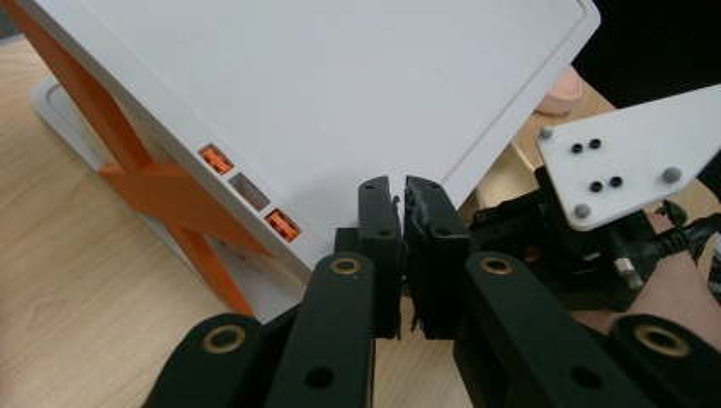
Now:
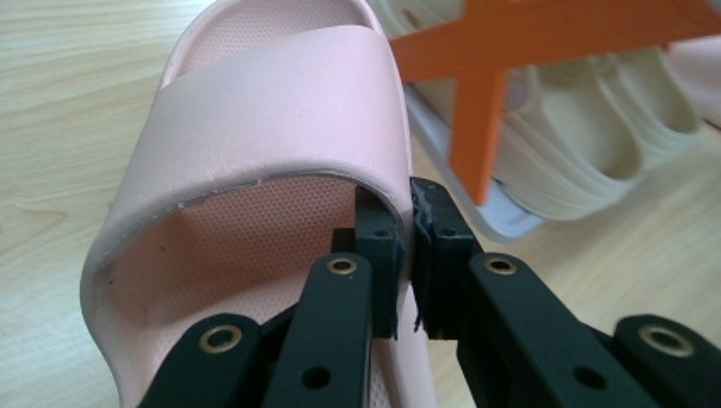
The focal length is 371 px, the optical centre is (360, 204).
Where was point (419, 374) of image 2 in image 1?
out of view
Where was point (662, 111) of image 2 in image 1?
hidden
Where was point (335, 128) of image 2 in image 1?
out of view
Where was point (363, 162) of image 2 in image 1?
out of view
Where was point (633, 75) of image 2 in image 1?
hidden
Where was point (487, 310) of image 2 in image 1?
on the gripper
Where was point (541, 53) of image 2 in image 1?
[190, 222]
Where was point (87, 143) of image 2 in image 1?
out of view
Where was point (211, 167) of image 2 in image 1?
out of view
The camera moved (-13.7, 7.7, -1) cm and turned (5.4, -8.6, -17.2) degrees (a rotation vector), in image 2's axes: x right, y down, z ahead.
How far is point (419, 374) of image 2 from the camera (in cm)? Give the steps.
Same point in image 1: out of view, so can't triangulate
Estimated depth: about 10.9 cm
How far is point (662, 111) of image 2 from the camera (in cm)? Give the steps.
Same point in image 1: hidden, so can't triangulate
Estimated depth: about 28.7 cm
